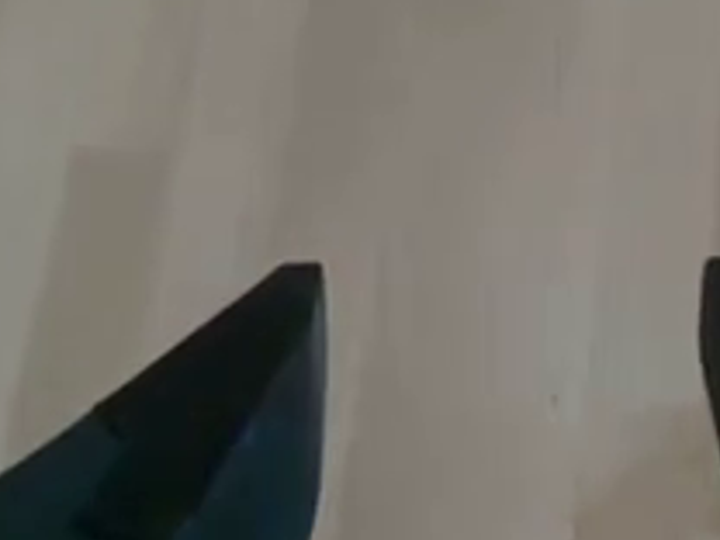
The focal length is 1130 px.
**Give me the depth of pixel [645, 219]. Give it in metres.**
0.473

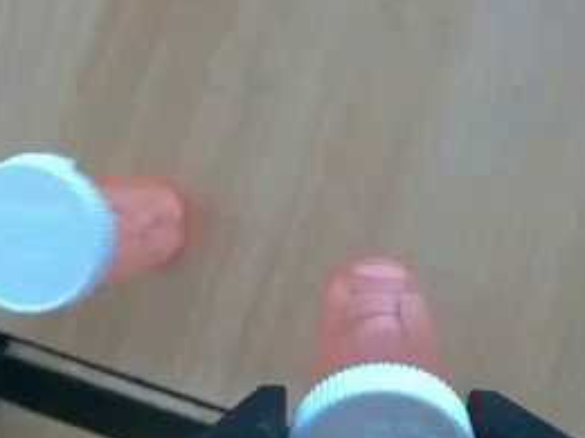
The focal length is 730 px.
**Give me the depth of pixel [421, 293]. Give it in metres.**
0.174

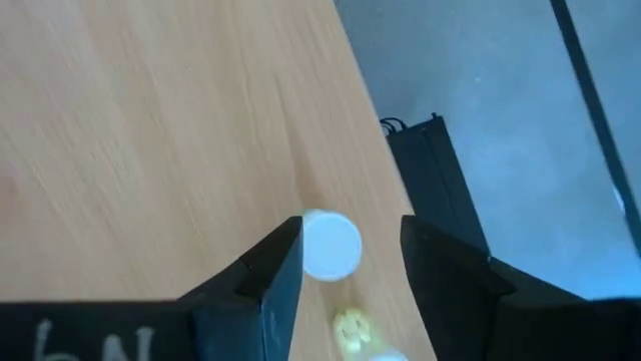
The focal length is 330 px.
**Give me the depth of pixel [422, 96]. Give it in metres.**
1.196

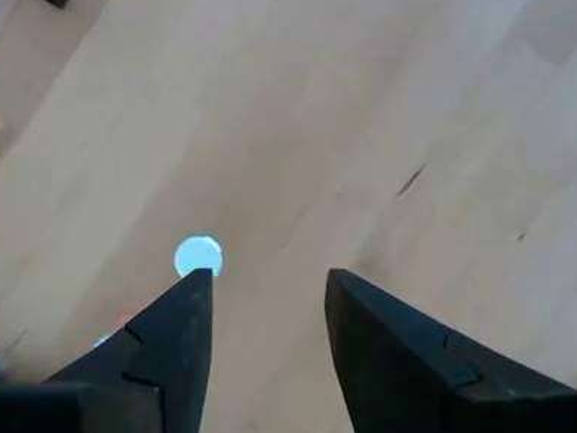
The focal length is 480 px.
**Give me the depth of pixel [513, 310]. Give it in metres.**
0.369

